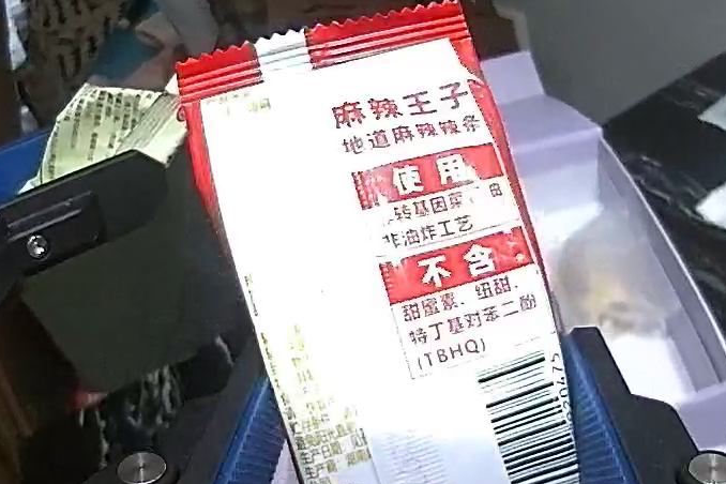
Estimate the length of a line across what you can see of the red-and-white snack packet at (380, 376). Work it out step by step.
Real size ≈ 4.9 cm
Endpoints: (280, 409), (554, 320)
Apparent size = √((554 - 280)² + (409 - 320)²) = 288 px
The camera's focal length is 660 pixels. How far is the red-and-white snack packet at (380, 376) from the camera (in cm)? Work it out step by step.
Distance = focal length × real size / apparent size = 660 × 4.9 / 288 = 11.2 cm
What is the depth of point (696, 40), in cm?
72.5
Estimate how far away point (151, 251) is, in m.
1.118
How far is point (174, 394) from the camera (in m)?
0.401
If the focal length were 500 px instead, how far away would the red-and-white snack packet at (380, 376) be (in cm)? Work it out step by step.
Distance = focal length × real size / apparent size = 500 × 4.9 / 288 = 8.5 cm
